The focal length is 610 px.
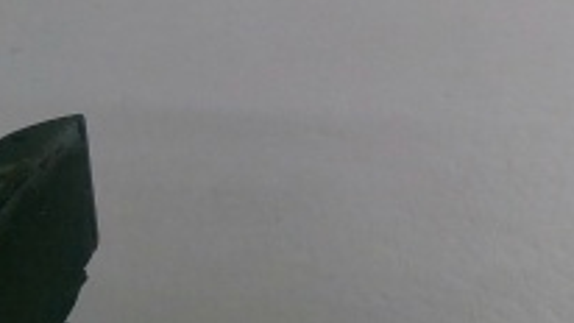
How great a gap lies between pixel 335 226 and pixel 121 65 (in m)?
0.092

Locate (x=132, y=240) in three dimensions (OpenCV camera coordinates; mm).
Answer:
(-43, 22, 168)

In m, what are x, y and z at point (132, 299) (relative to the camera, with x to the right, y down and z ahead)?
(-0.040, 0.036, 0.160)

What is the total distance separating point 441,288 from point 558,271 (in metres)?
0.035

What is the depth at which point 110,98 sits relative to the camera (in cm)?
19.6

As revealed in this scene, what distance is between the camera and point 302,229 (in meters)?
0.174

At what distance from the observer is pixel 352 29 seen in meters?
0.220

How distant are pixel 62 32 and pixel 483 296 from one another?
6.40 inches

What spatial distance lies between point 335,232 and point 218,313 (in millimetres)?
40

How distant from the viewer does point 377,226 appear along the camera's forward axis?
0.575 ft

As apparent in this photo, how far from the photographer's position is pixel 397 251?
171 millimetres

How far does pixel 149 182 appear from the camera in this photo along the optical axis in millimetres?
180

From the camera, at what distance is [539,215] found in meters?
0.180

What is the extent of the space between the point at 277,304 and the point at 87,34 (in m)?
0.118

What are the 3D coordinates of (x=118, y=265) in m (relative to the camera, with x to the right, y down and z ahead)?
(-0.045, 0.028, 0.164)

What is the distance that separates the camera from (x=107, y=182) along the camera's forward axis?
0.178 meters

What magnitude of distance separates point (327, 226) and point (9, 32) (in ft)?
0.429

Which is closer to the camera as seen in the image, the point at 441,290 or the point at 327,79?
the point at 441,290

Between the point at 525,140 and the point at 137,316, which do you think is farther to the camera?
the point at 525,140

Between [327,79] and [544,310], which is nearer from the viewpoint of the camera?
[544,310]

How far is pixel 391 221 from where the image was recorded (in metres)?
0.177
